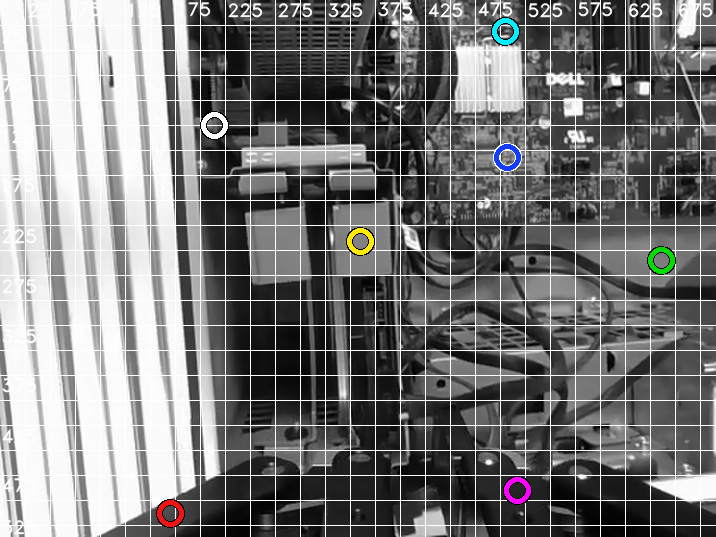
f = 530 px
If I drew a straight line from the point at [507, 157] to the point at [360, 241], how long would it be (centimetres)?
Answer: 18.3 cm
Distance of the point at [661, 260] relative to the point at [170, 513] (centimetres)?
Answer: 37.3 cm
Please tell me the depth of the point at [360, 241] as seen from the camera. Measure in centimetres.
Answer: 19.1 cm
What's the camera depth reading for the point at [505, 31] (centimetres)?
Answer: 32.7 cm
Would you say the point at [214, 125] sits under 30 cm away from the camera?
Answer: yes
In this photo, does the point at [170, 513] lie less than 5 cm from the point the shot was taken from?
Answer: no
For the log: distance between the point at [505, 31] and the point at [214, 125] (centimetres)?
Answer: 21.9 cm
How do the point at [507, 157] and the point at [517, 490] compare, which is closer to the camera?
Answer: the point at [517, 490]
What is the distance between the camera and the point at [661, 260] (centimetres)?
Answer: 36.6 cm
